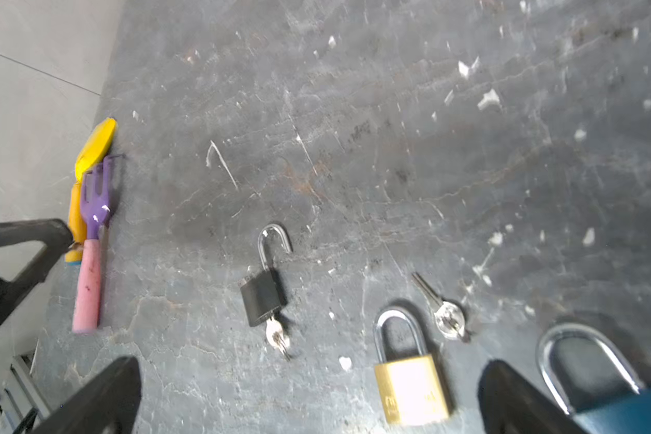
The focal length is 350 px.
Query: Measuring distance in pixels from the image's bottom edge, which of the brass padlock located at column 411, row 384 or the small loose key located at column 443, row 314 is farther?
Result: The small loose key
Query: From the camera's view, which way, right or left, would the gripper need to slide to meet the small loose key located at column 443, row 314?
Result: Right
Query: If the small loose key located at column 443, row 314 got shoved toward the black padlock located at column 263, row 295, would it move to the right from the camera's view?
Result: No
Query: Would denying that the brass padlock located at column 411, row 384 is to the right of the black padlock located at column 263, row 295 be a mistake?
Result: Yes
